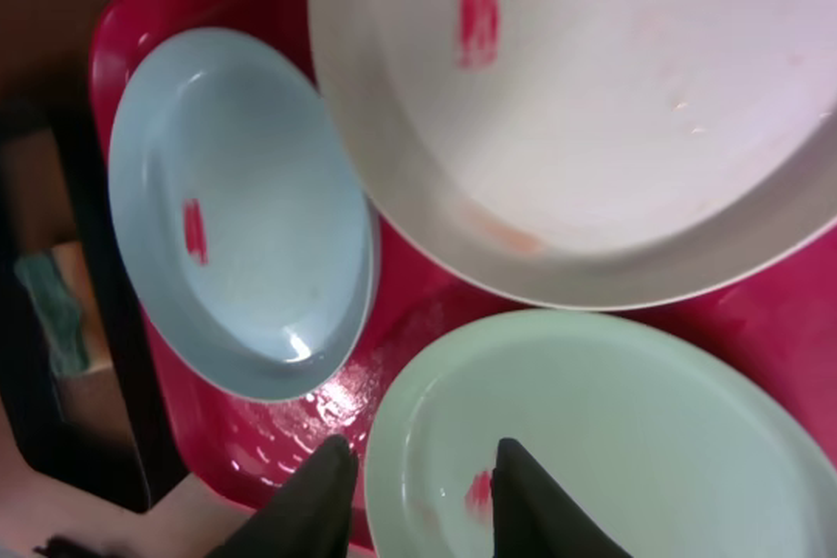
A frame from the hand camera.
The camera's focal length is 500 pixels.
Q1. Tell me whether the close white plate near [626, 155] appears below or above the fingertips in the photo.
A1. Above.

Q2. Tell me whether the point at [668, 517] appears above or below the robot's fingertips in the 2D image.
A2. Below.

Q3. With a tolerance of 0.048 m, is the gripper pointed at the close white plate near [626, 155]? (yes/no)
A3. No.

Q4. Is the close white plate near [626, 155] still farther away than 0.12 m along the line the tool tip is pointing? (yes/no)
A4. No.

